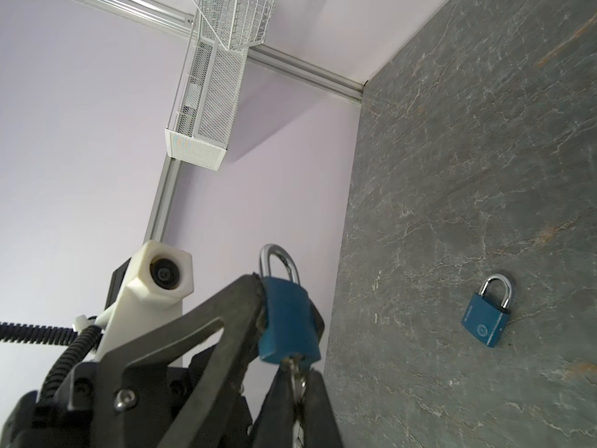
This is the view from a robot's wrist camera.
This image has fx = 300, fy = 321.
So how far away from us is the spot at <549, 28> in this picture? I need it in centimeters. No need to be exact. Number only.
30
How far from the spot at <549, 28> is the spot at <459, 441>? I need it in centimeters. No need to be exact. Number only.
40
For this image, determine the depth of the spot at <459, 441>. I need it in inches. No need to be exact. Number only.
12
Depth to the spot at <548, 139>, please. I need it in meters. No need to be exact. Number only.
0.29
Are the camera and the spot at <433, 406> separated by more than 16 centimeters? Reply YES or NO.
YES
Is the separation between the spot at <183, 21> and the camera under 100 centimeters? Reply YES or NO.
YES
